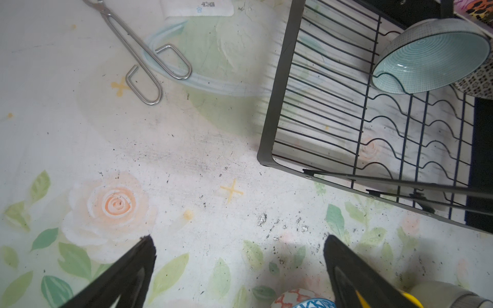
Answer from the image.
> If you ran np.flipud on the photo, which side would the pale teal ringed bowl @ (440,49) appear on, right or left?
right
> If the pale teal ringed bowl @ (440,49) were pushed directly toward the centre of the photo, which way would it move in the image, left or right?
left
